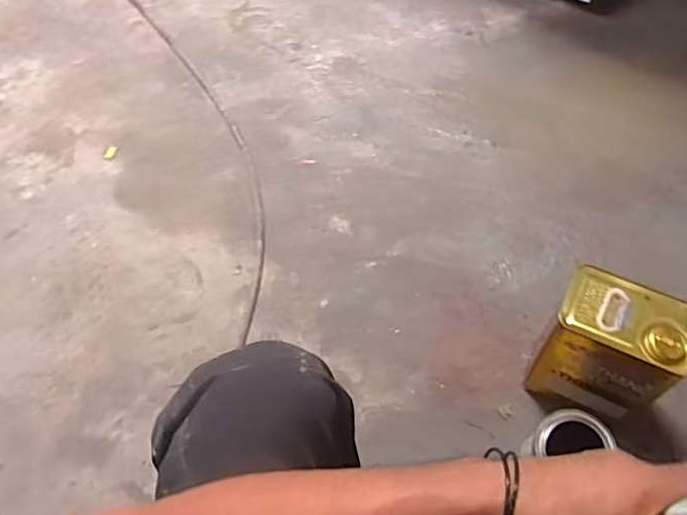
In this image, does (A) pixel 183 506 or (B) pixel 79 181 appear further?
(B) pixel 79 181

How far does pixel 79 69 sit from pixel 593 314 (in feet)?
3.968

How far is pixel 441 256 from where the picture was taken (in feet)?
3.380

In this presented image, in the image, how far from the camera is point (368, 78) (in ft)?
4.134

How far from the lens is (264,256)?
3.455 ft

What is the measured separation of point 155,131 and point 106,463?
2.167 ft

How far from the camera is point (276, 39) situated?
1.328m

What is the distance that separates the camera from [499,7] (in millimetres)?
1317

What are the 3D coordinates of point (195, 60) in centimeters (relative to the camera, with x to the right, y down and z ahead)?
(-33.0, -44.2, 129.7)

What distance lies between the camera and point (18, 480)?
895mm

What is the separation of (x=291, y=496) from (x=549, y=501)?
157mm

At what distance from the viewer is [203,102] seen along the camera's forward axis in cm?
123.8

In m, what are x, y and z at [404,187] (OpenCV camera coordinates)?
(0.121, -0.139, 1.112)

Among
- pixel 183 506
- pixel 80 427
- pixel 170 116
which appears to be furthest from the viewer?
pixel 170 116

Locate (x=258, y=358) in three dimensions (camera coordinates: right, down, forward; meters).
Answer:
(-0.066, 0.079, 0.451)

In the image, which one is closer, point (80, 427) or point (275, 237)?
point (80, 427)

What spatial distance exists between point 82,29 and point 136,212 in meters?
0.552

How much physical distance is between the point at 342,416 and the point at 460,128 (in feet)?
2.809

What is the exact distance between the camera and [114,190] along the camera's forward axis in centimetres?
115.6

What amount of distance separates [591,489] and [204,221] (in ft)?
2.938

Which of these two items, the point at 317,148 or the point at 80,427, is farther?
the point at 317,148

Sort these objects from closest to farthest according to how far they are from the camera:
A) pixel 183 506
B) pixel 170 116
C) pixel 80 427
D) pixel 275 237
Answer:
pixel 183 506
pixel 80 427
pixel 275 237
pixel 170 116

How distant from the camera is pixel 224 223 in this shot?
109.6 centimetres
